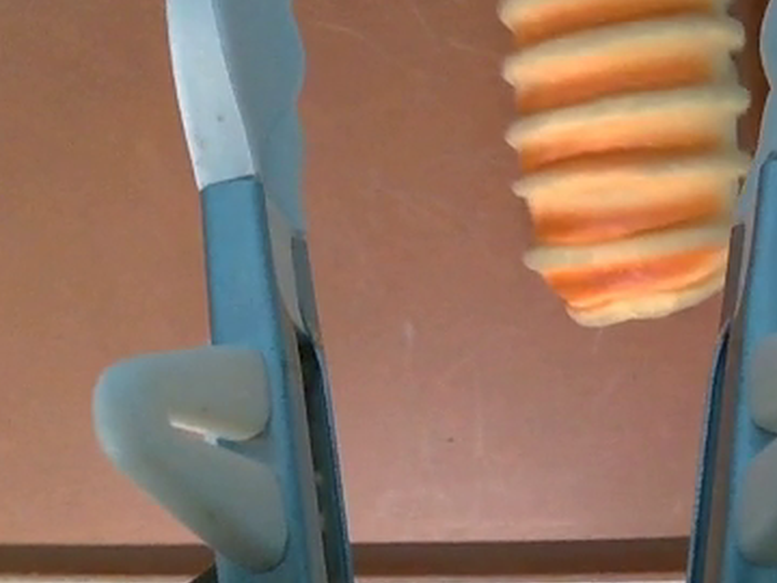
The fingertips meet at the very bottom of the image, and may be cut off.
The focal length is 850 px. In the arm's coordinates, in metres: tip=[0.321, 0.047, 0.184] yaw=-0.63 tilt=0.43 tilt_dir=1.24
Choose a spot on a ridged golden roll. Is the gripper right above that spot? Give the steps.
Ridged golden roll: pixel (626, 48)
Going straight down, the gripper lands at: (595, 355)
Error right in the picture ≈ 0.011 m
Error up in the picture ≈ 0.086 m
Picture right, in the arm's axes = (cos(yaw), sin(yaw)) = (cos(-0.63), sin(-0.63)) = (0.808, -0.589)
Picture up, in the arm's axes = (-sin(yaw), cos(yaw)) = (0.589, 0.808)
Move = error right × picture right + error up × picture up = 0.011 × (0.808, -0.589) + 0.086 × (0.589, 0.808) = (0.060, 0.063) m
Target = tip + move = (0.321, 0.047) + (0.060, 0.063) = (0.381, 0.110) m
Length of the move = √(0.060² + 0.063²) = 0.087 m
Lined up (within 0.02 m)? 0.087 ≥ 0.02, so no
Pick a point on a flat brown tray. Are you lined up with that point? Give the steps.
Flat brown tray: pixel (9, 214)
Going straight down, the gripper lands at: (595, 355)
Error right in the picture ≈ -0.204 m
Error up in the picture ≈ 0.047 m
Picture right, in the arm's axes = (cos(yaw), sin(yaw)) = (cos(-0.63), sin(-0.63)) = (0.808, -0.589)
Picture up, in the arm's axes = (-sin(yaw), cos(yaw)) = (0.589, 0.808)
Move = error right × picture right + error up × picture up = -0.204 × (0.808, -0.589) + 0.047 × (0.589, 0.808) = (-0.137, 0.158) m
Target = tip + move = (0.321, 0.047) + (-0.137, 0.158) = (0.184, 0.205) m
Length of the move = √((-0.137)² + 0.158²) = 0.209 m
Lined up (within 0.02 m)? 0.209 ≥ 0.02, so no
